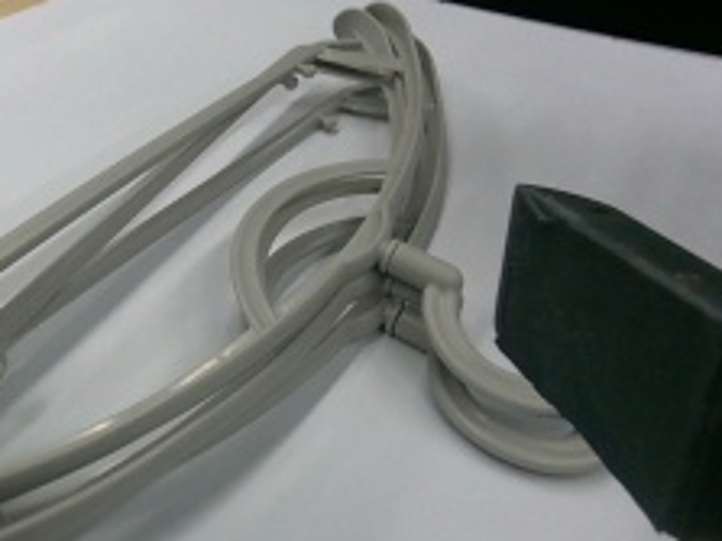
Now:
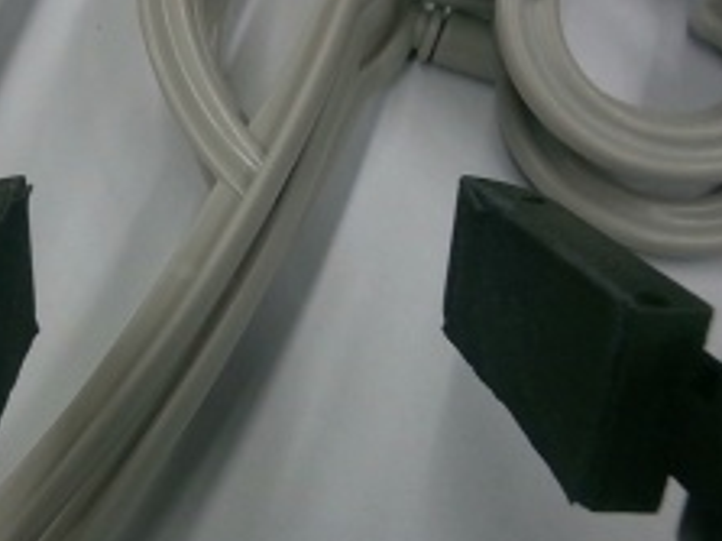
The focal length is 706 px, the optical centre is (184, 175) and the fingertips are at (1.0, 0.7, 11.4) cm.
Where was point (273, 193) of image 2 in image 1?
[279, 345]
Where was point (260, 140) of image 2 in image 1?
[277, 313]
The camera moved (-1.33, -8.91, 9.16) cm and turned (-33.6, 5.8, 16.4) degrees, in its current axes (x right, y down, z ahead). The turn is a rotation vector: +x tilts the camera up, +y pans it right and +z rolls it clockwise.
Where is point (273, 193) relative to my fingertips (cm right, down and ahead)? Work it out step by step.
Same point in image 1: (279, 345)
Lens distortion: small
Corrected for the turn = (279, 345) rotated by (33.6, -5.8, -16.4) degrees = (192, -102)
Parallax in y = -102 - 193 = -295 px
Pixels from centre = -102 - 175 = -277 px
Depth = (focal length × move down - pixels from centre × move ahead) / parallax = (706 × (-8.91) - (-277) × 9.16) / (-295) = (-6290.46 - (-2537.32)) / (-295) = -3753.14 / (-295) = 12.7 cm
Right of the camera = (x - centre x) × depth / focal length = (273 - 184) × 12.7 / 706 = 1.6 cm
Down from the camera = (y - centre y) × depth / focal length = (193 - 175) × 12.7 / 706 = 0.3 cm
Offset = (right, down, depth) - fingertips = (1.6, 0.3, 12.7) - (1.0, 0.7, 11.4) = (0.6, -0.4, 1.3) cm
Between the fingers? maybe
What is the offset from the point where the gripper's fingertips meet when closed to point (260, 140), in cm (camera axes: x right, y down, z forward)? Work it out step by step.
Same point in image 1: (277, 313)
Lens distortion: small
Corrected for the turn = (277, 313) rotated by (33.6, -5.8, -16.4) degrees = (182, -136)
Parallax in y = -136 - 140 = -276 px
Pixels from centre = -136 - 175 = -311 px
Depth = (focal length × move down - pixels from centre × move ahead) / parallax = (706 × (-8.91) - (-311) × 9.16) / (-276) = (-6290.46 - (-2848.76)) / (-276) = -3441.7 / (-276) = 12.5 cm
Right of the camera = (x - centre x) × depth / focal length = (260 - 184) × 12.5 / 706 = 1.3 cm
Down from the camera = (y - centre y) × depth / focal length = (140 - 175) × 12.5 / 706 = -0.6 cm
Offset = (right, down, depth) - fingertips = (1.3, -0.6, 12.5) - (1.0, 0.7, 11.4) = (0.3, -1.3, 1.1) cm
Between the fingers? no
